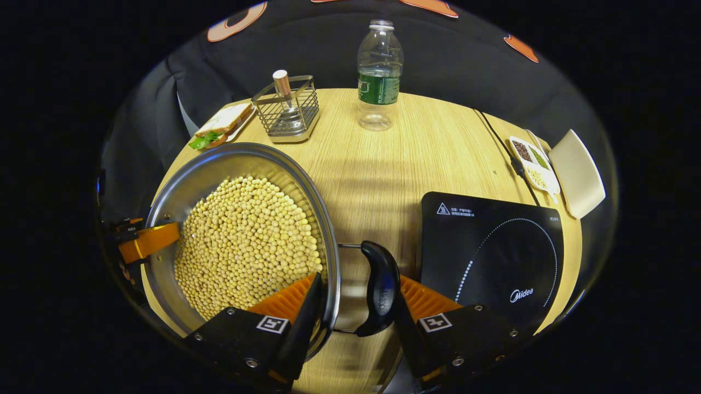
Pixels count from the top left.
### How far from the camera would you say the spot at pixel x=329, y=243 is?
11.2 centimeters

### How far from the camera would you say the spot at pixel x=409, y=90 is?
36.1 centimeters

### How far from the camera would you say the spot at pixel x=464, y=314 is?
5.4 centimeters

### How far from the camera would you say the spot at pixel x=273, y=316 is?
6.6 centimeters

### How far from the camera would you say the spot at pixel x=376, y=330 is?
8.0 centimeters

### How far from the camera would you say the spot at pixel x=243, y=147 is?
15.0 centimeters

